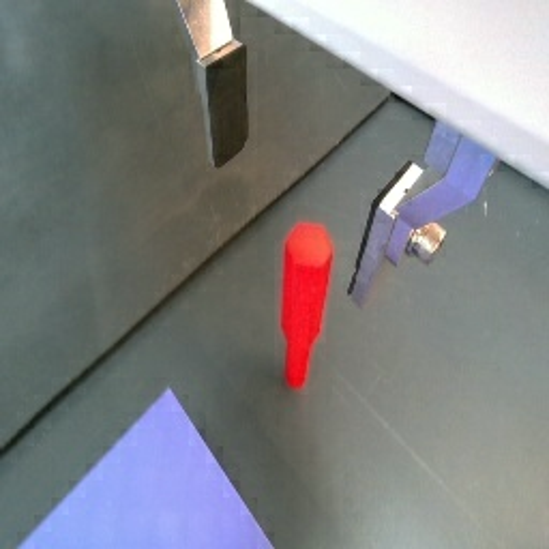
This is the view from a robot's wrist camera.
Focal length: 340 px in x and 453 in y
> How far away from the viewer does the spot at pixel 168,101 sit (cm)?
about 25.2 centimetres
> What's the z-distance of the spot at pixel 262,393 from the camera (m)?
about 0.226 metres
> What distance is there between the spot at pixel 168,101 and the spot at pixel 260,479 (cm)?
about 20.9 centimetres
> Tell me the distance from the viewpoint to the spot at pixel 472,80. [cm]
about 6.2 centimetres
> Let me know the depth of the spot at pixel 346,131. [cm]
about 35.2 centimetres
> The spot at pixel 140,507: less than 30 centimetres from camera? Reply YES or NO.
YES
